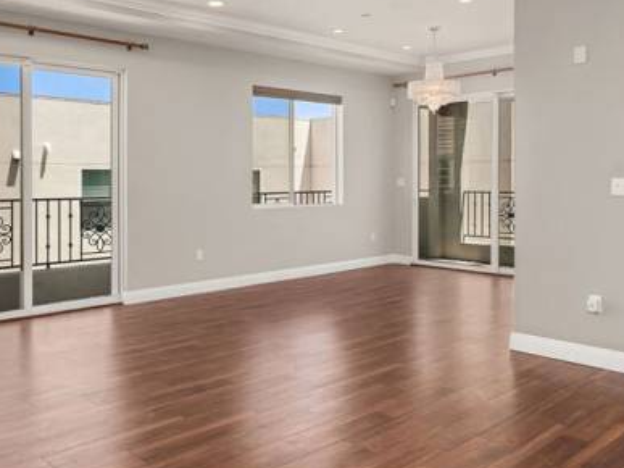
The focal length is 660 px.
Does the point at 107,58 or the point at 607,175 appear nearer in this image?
the point at 607,175

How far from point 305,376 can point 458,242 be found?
5519 millimetres

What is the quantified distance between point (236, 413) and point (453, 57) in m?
6.48

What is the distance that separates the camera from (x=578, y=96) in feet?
14.3

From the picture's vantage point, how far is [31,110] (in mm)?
5932

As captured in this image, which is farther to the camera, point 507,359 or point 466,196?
point 466,196

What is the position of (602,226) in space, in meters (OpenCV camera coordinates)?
(1.89, -0.05, 4.32)

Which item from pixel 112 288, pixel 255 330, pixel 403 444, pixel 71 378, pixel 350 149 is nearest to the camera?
pixel 403 444

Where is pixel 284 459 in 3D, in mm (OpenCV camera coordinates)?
(-121, 990, 2983)

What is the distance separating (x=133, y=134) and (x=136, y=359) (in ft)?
9.06

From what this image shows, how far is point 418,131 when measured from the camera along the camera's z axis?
9.37 m

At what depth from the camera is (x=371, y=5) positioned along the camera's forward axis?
6207 mm

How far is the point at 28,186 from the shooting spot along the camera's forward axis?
587 cm

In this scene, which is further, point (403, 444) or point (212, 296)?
point (212, 296)

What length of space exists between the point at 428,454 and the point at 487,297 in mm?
4109

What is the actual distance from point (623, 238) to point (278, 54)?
476 centimetres

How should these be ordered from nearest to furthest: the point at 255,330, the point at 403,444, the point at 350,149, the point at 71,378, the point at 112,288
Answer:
the point at 403,444 → the point at 71,378 → the point at 255,330 → the point at 112,288 → the point at 350,149

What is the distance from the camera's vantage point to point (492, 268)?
865cm

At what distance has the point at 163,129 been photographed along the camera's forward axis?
6.85m

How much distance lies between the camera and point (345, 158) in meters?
9.01

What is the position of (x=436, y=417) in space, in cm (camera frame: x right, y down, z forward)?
(64, 94, 349)

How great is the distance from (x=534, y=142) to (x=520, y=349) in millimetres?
1465

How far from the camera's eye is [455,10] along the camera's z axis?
20.8 feet
